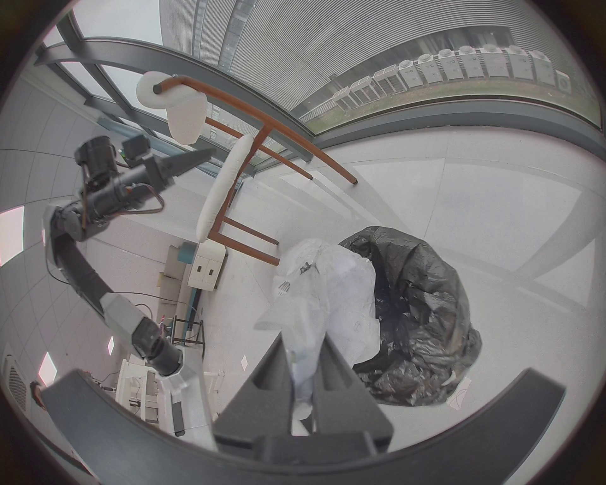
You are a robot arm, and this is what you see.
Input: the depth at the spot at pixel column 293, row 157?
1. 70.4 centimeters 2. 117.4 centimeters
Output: 2
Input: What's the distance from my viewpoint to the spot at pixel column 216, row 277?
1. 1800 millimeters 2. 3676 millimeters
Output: 1
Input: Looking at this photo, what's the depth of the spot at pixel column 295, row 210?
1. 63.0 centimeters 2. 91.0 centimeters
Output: 2
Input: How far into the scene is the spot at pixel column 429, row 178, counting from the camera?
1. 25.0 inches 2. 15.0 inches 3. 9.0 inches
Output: 2
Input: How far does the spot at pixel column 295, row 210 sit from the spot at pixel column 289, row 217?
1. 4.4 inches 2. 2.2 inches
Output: 2
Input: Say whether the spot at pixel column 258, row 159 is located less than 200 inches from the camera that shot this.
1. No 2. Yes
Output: 2
